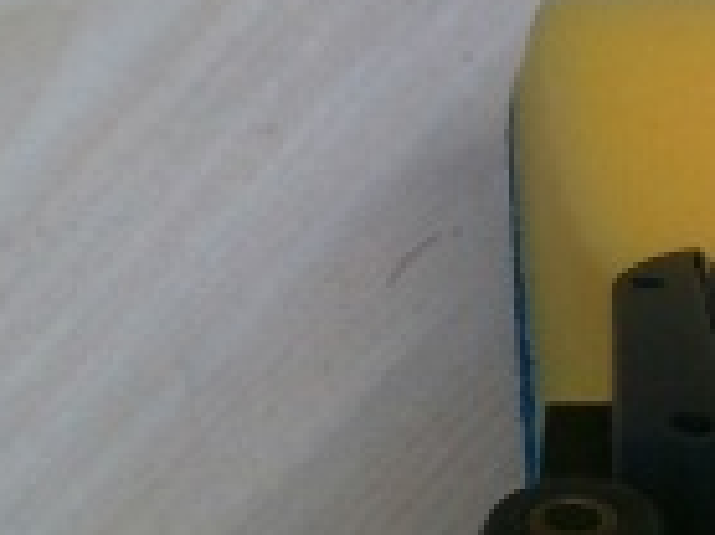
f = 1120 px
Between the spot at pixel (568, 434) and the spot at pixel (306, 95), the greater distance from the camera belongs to the spot at pixel (306, 95).
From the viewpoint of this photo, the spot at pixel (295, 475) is 147 mm away.
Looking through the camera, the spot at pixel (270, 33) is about 161 mm away.
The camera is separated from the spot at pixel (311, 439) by 148 mm.
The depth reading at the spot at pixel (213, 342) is 153 mm.
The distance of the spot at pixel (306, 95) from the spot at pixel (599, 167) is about 42 mm.
